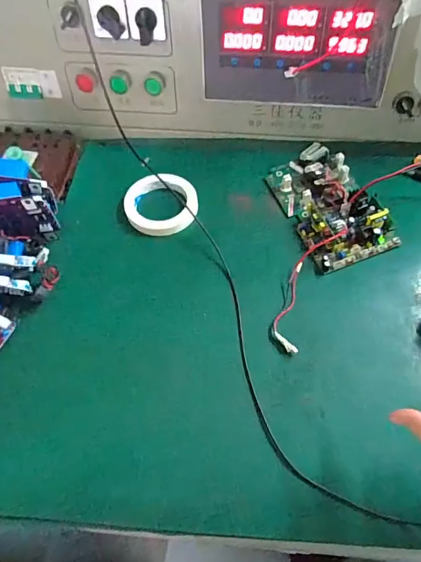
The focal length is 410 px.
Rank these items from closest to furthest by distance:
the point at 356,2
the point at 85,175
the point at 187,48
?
the point at 356,2
the point at 187,48
the point at 85,175

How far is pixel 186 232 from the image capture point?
585 millimetres

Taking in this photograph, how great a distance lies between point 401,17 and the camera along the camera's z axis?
519 millimetres

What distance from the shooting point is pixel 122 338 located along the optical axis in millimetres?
572

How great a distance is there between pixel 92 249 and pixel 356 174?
42.3 centimetres

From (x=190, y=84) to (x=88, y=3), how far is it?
15.9 cm

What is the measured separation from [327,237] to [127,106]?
14.46 inches

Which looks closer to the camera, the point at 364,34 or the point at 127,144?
the point at 364,34

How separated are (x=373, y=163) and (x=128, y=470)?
0.573 metres

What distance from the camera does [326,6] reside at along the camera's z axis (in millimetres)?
529

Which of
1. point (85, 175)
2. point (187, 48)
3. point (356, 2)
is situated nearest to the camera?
point (356, 2)

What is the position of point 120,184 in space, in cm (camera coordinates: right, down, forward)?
(-13.7, -14.7, 64.9)

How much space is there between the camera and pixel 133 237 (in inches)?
23.48

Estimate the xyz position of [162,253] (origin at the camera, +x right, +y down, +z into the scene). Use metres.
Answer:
(-0.067, -0.037, 0.586)

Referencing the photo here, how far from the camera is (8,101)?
67.4cm

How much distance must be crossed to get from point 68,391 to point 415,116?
2.059 ft

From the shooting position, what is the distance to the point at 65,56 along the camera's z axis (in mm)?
618

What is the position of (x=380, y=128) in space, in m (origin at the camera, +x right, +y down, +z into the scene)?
(0.258, -0.229, 0.618)

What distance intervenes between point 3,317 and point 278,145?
0.466 metres

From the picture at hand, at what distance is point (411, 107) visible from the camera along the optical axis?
0.588 m

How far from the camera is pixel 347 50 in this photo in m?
0.556

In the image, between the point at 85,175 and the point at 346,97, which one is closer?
the point at 346,97

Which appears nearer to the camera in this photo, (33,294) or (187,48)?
(33,294)
